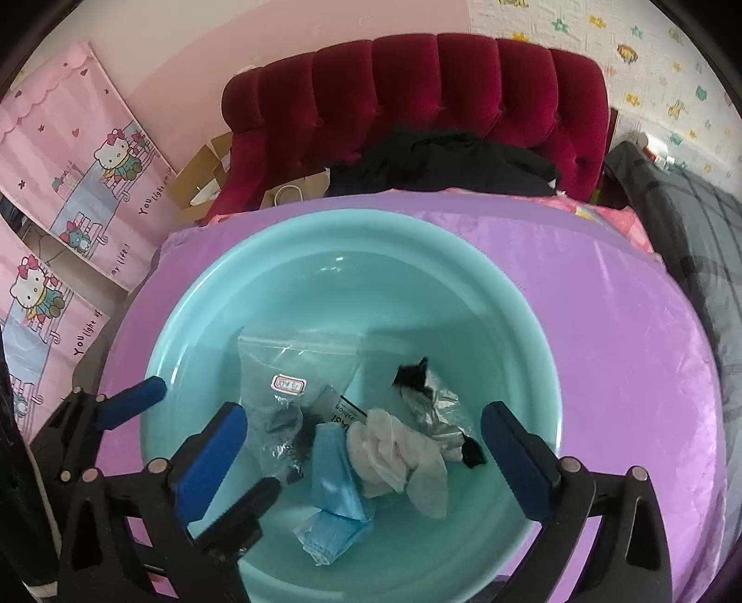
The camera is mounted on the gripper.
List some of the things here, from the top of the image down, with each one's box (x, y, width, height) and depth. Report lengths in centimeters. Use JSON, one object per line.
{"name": "black cloth", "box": [325, 130, 236, 67], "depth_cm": 55.1}
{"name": "cardboard box", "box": [166, 145, 55, 65], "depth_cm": 92.0}
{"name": "light blue plastic basin", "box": [141, 209, 420, 394], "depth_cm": 19.7}
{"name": "clear plastic zip bag", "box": [237, 327, 124, 158], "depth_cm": 19.3}
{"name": "crumpled silver foil wrapper", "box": [393, 358, 92, 110], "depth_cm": 17.8}
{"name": "blue face mask", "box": [294, 423, 78, 142], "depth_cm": 16.9}

